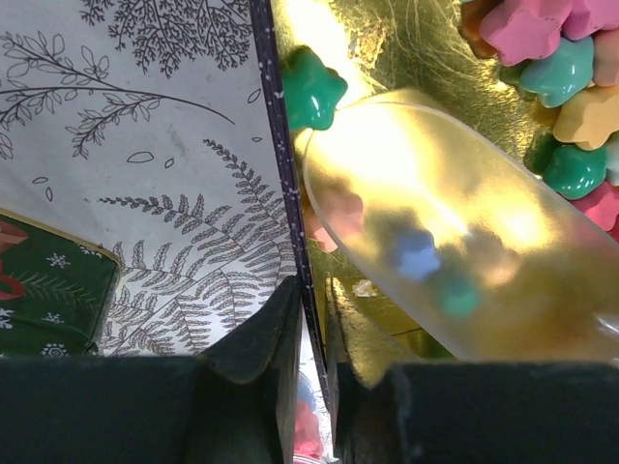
the translucent scoop seen at (x=535, y=294) depth estimate: 15.7 centimeters.
lateral move to align with the translucent scoop seen at (x=535, y=294): Right by 8.3 centimeters.
